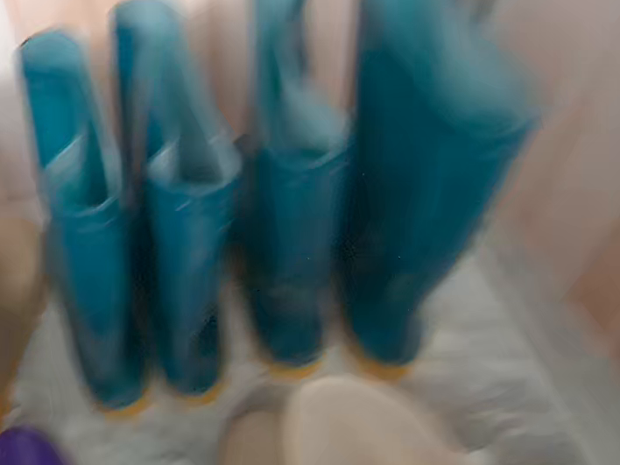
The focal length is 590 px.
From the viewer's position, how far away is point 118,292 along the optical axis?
353 millimetres

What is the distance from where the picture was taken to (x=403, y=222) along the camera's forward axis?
0.38 meters

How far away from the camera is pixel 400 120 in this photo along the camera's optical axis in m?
0.36

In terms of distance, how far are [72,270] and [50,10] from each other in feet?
0.99

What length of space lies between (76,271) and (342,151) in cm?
15.9

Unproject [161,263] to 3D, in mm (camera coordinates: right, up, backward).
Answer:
(-85, -17, -342)

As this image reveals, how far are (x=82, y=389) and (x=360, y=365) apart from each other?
228mm

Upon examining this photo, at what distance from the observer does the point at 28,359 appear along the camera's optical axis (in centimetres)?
50.2

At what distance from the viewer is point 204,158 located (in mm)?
299

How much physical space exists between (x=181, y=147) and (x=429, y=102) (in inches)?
4.80

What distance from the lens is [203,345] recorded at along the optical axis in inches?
16.88

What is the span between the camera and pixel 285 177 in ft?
1.05

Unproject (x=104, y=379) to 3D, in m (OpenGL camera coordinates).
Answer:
(-0.153, -0.107, -0.437)

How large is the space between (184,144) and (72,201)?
67 millimetres

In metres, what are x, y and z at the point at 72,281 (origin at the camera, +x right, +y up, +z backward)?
(-0.140, -0.029, -0.338)

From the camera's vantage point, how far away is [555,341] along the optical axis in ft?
1.84

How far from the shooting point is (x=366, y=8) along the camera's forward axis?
372 mm
